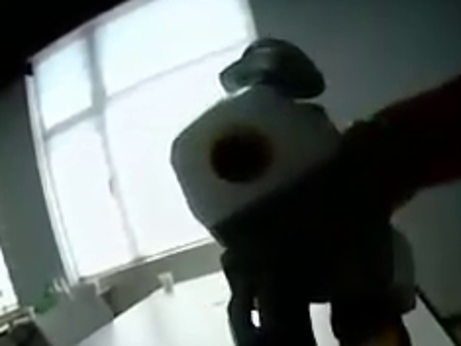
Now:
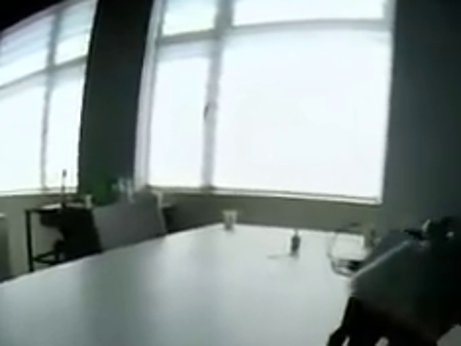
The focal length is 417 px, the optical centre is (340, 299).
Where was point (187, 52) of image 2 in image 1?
[74, 136]
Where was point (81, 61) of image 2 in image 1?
out of view
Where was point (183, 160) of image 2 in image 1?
[106, 241]
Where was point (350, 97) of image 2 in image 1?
hidden
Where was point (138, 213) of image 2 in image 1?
[81, 307]
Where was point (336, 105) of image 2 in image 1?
hidden
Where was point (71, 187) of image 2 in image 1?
[12, 305]
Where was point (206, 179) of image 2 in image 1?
[135, 251]
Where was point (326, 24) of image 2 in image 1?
[195, 62]
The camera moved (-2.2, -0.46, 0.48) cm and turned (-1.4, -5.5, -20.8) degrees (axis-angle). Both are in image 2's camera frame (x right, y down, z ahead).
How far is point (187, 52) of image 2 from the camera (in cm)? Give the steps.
Match in image 1: (74, 136)
Lens distortion: too large to triangulate
Depth ≈ 251.1 cm
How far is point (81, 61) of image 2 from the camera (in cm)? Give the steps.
Match in image 1: out of view, so can't triangulate
Depth ≈ 278.0 cm
